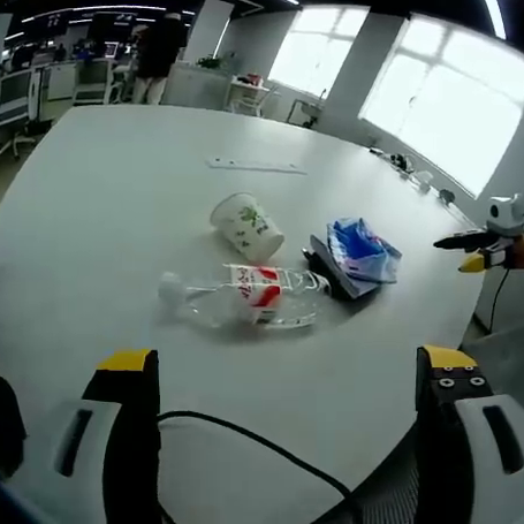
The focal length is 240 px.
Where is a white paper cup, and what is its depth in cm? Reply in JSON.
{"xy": [248, 225], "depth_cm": 29.2}
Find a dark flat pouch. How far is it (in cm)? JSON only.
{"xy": [348, 282], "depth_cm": 30.1}
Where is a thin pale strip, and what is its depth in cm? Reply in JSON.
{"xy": [253, 165], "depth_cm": 57.5}
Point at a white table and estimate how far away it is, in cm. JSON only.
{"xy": [84, 213], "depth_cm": 25.7}
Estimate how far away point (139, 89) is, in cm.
176.8
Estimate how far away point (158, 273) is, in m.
0.248
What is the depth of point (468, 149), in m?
1.778
